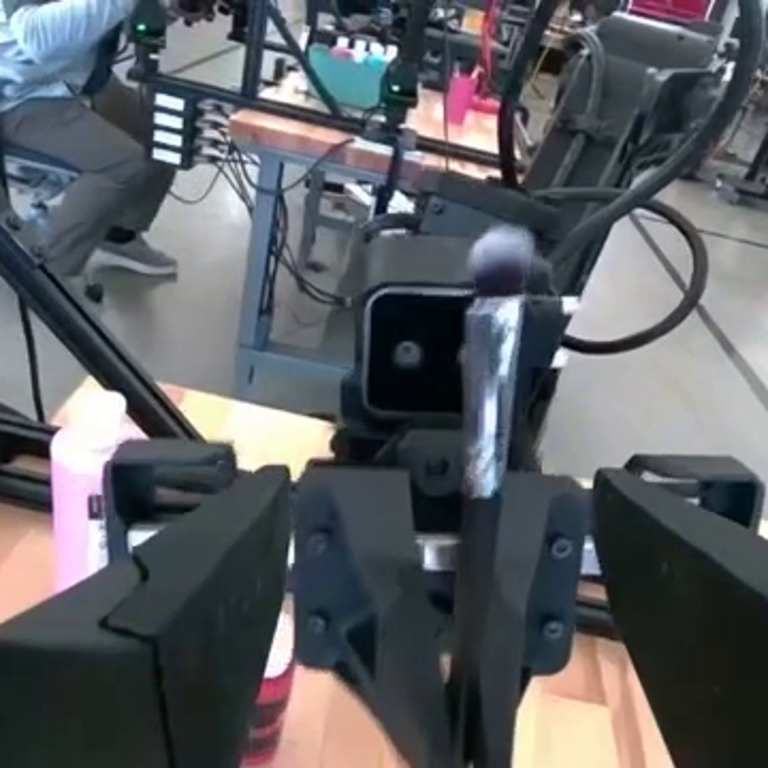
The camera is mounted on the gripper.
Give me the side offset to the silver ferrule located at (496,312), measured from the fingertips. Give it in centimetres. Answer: Right 0.5 centimeters.
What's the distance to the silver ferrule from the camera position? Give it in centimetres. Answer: Around 9.7 centimeters.
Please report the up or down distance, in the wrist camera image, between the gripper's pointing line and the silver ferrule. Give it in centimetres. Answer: Up 3.0 centimeters.
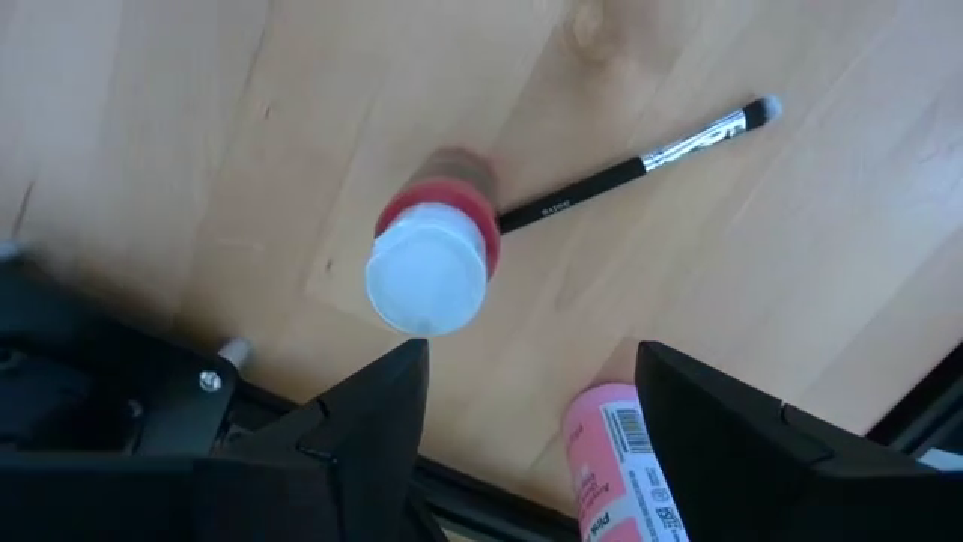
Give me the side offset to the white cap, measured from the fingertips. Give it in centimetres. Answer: Left 2.3 centimeters.
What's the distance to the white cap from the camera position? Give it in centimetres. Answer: Around 10.7 centimeters.
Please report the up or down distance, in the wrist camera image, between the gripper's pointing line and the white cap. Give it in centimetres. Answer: Up 2.0 centimeters.
